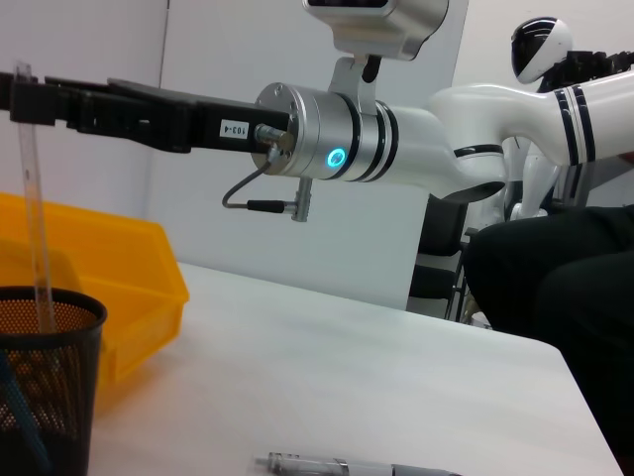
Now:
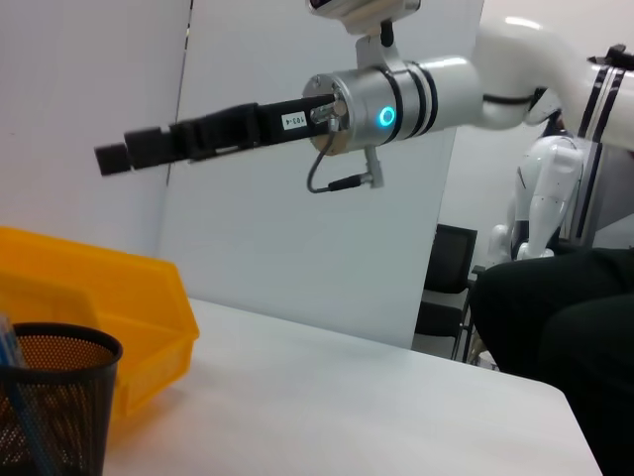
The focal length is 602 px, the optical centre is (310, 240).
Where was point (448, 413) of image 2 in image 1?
[443, 372]
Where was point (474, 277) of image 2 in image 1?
[466, 239]
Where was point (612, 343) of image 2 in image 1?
[607, 301]
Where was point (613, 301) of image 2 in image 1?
[608, 260]
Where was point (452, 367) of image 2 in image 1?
[444, 327]
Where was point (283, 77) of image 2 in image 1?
[271, 31]
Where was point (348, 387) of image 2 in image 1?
[342, 349]
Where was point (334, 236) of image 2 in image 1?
[326, 197]
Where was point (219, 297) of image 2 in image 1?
[210, 260]
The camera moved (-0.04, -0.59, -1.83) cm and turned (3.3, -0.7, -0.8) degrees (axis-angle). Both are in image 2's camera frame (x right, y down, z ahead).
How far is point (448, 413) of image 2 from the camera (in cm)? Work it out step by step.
Match in image 1: (443, 372)
Lens distortion: small
Without the rotation = (443, 372) rotated by (-3.3, 0.7, 0.8) degrees = (451, 411)
Shift in x = 451 − 448 = 3 px, too small to triangulate
Depth by eye ≈ 63.9 cm
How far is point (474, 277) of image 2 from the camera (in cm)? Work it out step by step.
Match in image 1: (466, 239)
Lens distortion: small
Without the rotation = (466, 239) rotated by (-3.3, 0.7, 0.8) degrees = (474, 276)
Shift in y = 276 − 277 = -1 px, too small to triangulate
Depth by eye ≈ 285.2 cm
